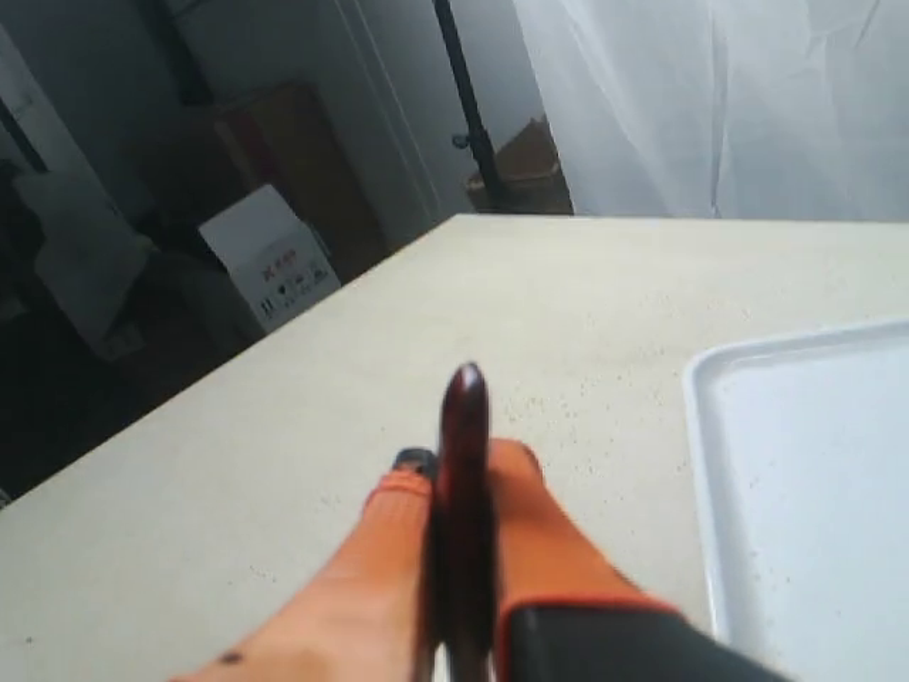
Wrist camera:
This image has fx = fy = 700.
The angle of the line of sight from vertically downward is 64 deg.
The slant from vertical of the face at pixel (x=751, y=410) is 89 deg.
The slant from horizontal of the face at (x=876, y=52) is 88 deg.
